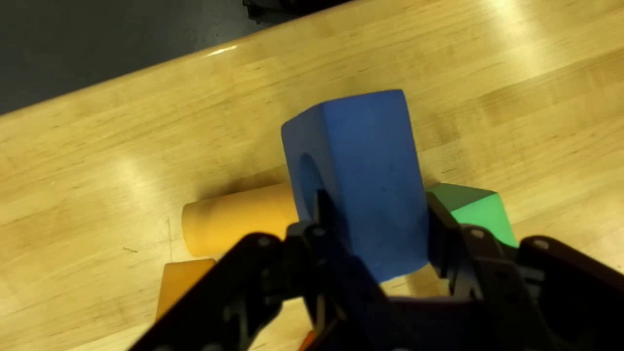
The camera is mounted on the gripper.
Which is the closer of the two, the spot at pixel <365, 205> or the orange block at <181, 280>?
The spot at pixel <365, 205>.
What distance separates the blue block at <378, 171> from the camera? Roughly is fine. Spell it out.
Fourteen centimetres.
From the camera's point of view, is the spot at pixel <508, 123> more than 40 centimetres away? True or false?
False.
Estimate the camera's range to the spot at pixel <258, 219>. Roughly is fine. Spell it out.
Twenty-four centimetres.
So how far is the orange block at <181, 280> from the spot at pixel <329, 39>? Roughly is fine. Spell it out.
Twenty-one centimetres.
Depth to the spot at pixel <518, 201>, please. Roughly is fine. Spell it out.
Twenty-nine centimetres.
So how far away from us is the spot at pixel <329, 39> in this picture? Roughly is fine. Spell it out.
Twenty-seven centimetres.
